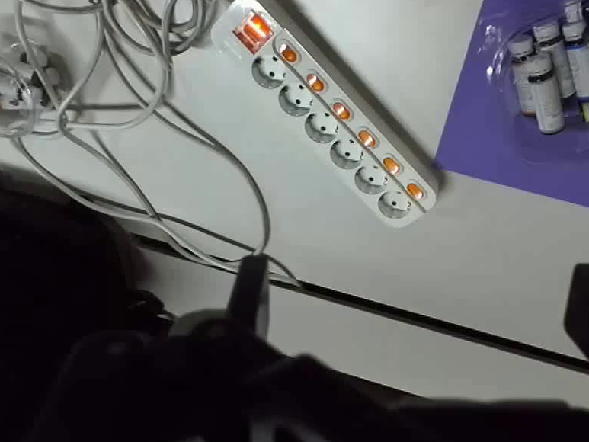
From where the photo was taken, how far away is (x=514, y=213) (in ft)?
2.159

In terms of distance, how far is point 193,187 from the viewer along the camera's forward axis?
77.7 cm

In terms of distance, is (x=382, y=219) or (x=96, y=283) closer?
(x=382, y=219)

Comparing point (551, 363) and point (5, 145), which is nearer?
point (551, 363)

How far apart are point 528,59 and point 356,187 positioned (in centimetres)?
23.2

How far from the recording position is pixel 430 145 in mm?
642

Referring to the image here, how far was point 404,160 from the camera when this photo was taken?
628 millimetres

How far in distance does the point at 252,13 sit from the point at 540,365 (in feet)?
1.983

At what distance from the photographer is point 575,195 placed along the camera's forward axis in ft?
2.041

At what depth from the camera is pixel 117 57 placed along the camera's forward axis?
69.1 cm

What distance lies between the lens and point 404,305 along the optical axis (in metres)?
0.791

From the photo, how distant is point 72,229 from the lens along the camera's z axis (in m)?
0.830

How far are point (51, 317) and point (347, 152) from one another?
46.7 centimetres

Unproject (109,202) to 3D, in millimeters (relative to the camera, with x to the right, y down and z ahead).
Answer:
(-273, -28, 839)

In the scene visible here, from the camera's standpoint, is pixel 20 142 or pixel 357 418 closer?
pixel 357 418

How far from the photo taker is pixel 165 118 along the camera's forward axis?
0.712m

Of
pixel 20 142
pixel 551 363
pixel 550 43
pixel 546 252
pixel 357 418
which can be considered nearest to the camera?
pixel 357 418

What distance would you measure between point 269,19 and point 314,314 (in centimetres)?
44.6

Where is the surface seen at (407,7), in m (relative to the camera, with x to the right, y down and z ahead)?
(0.115, -0.218, 0.563)

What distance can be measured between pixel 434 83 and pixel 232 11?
226mm

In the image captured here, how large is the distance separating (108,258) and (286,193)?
0.306 meters

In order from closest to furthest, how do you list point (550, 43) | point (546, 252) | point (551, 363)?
point (550, 43) < point (546, 252) < point (551, 363)

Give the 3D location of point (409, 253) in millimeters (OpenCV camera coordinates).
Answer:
(153, 43, 737)
